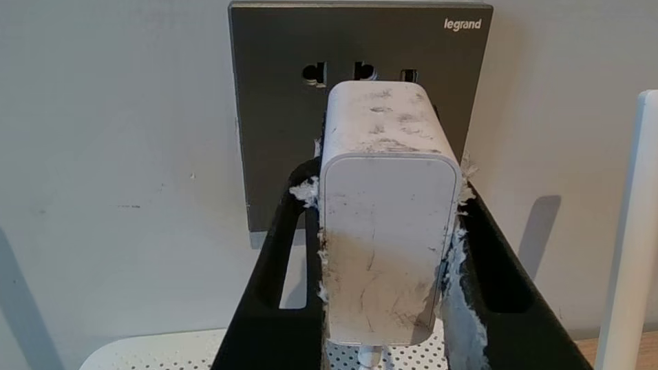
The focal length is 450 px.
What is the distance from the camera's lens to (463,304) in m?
0.086

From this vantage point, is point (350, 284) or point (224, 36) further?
point (224, 36)

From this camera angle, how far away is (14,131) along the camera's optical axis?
6.07 inches

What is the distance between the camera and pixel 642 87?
170 millimetres

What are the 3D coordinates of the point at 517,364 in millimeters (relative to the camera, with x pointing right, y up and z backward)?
(30, -28, -68)

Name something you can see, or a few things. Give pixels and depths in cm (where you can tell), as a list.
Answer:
- adapter (387, 216)
- wall socket (272, 113): 15.0 cm

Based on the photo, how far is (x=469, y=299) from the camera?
0.274 ft

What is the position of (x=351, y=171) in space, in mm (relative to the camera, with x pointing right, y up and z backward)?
(5, 3, -91)

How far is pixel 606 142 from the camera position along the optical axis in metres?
0.182

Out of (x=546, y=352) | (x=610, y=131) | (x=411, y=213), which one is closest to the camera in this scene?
(x=546, y=352)

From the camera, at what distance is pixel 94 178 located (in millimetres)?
167

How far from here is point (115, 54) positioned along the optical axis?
0.144 meters

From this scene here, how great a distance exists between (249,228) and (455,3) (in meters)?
0.110

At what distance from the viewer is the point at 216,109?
0.515ft

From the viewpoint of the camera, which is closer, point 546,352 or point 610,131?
point 546,352

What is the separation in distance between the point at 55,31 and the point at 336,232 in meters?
0.111

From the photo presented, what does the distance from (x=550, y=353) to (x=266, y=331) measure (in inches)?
1.85

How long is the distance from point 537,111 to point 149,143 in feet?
0.477
